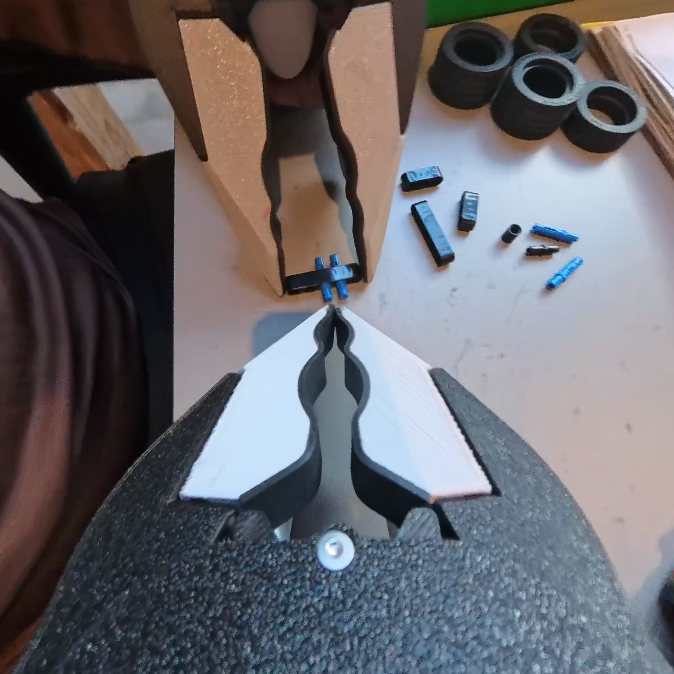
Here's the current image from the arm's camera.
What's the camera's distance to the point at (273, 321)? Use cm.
Maybe 16.4 centimetres.
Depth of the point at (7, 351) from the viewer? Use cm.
The camera is 15.0 centimetres from the point at (7, 351).
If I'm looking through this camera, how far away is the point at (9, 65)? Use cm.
The point at (9, 65) sits about 23.2 centimetres away.
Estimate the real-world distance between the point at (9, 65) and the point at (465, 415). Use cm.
About 36.9 centimetres apart.
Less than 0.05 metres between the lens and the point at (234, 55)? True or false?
False
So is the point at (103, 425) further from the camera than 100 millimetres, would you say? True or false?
True
